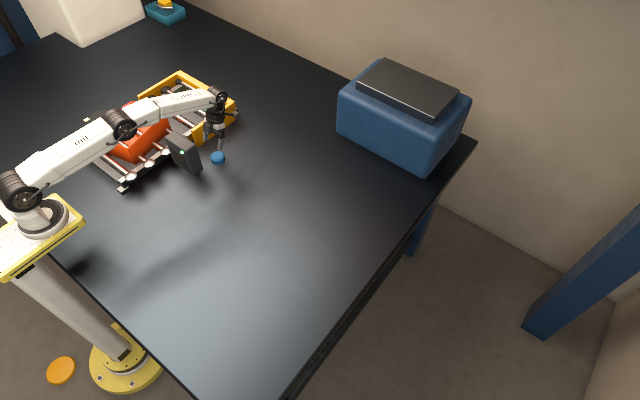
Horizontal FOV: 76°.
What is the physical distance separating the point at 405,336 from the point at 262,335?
1088 mm

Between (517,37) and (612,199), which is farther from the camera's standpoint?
(612,199)

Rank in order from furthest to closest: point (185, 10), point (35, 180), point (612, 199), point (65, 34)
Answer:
point (185, 10)
point (65, 34)
point (612, 199)
point (35, 180)

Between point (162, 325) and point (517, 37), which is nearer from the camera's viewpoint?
point (162, 325)

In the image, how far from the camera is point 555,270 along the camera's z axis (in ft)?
7.544

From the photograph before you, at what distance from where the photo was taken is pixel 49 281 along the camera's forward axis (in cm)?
129.6

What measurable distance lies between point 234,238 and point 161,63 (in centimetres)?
110.4

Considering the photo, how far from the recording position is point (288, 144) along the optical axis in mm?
1673

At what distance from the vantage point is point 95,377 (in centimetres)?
187.2

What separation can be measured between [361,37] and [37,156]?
1.587 metres

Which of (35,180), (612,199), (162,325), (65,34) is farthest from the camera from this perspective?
(65,34)

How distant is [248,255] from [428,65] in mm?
1294

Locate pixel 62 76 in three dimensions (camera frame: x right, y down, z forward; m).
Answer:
(-1.206, -0.578, 1.916)

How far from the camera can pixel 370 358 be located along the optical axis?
1990 mm

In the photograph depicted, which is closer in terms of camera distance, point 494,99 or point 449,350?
point 494,99

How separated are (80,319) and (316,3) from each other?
183.8cm

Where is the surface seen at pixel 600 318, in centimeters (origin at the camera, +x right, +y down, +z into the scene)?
(146.3, 61.8, 213.4)

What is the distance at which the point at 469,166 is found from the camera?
7.295 feet

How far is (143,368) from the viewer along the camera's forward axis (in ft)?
6.231

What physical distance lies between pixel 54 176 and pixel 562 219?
217.2cm

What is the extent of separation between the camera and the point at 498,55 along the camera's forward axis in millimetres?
1740

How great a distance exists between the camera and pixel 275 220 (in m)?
1.444

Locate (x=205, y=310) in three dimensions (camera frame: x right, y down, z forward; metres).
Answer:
(-0.347, 0.335, 1.240)
